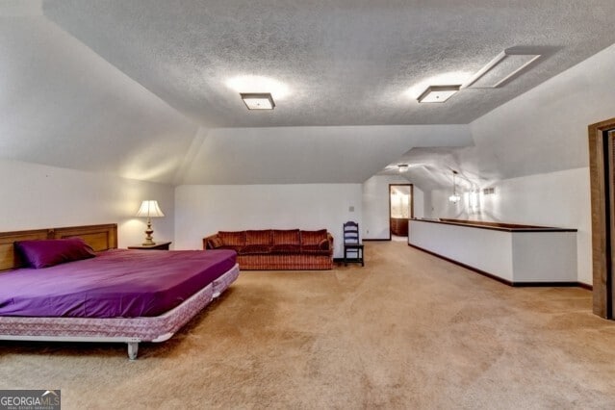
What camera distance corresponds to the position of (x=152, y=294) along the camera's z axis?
2.32 metres

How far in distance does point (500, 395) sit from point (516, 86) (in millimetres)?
3405

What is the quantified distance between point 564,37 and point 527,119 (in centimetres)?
188

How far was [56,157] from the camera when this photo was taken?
359cm

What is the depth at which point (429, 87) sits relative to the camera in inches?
131

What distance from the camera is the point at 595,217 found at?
3215 mm

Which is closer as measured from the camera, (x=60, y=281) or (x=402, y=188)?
(x=60, y=281)

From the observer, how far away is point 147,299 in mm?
2312

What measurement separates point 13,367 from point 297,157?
15.6 feet

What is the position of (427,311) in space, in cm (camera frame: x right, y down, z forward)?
(146, 129, 340)

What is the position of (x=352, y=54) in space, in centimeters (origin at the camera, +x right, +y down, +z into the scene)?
(43, -144, 267)

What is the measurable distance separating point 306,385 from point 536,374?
175cm

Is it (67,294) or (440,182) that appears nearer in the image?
(67,294)

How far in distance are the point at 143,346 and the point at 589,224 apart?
5.94 metres

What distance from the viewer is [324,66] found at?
9.51 feet

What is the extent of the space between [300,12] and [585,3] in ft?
6.75

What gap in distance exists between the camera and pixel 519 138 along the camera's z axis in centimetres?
448

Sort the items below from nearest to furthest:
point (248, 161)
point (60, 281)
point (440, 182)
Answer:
point (60, 281) → point (248, 161) → point (440, 182)

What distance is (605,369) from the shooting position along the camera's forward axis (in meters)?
2.19

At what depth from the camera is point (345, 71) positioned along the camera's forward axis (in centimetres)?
301

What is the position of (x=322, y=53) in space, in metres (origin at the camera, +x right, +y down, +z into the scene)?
(0.15, -1.43, 2.64)

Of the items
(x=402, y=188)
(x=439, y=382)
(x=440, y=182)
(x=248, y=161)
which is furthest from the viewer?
(x=402, y=188)
